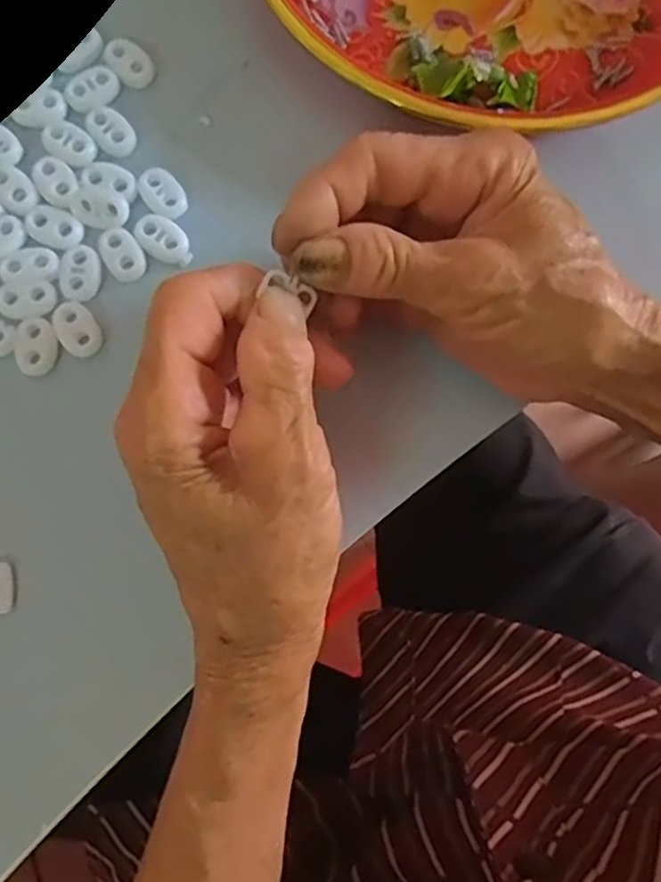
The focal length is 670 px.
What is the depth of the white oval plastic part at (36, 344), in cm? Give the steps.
Opposite edges: (36, 318), (36, 377)
Physical size ≈ 2.2 cm
Size in pixels = 377 - 318 = 59 px
Distance from the camera = focal length × physical size / size in pixels = 670 × 2.2 / 59 = 25.0 cm
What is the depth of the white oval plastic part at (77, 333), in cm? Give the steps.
Opposite edges: (60, 304), (94, 355)
Physical size ≈ 2.3 cm
Size in pixels = √((94 - 60)² + (355 - 304)²) = 61 px
Distance from the camera = focal length × physical size / size in pixels = 670 × 2.3 / 61 = 25.3 cm
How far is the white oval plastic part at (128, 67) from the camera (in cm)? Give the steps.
Opposite edges: (111, 40), (149, 84)
Physical size ≈ 2.4 cm
Size in pixels = √((149 - 111)² + (84 - 40)²) = 58 px
Distance from the camera = focal length × physical size / size in pixels = 670 × 2.4 / 58 = 27.7 cm
